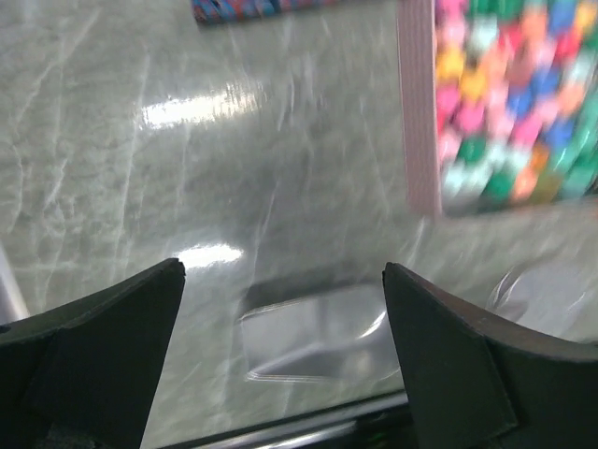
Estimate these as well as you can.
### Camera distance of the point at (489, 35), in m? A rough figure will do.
0.27 metres

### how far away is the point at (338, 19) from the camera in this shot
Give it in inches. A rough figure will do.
10 inches

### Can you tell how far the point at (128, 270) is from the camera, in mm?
281 millimetres

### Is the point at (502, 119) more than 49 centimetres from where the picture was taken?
nope

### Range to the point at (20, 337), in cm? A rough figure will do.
7 centimetres

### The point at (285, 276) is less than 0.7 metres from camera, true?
yep

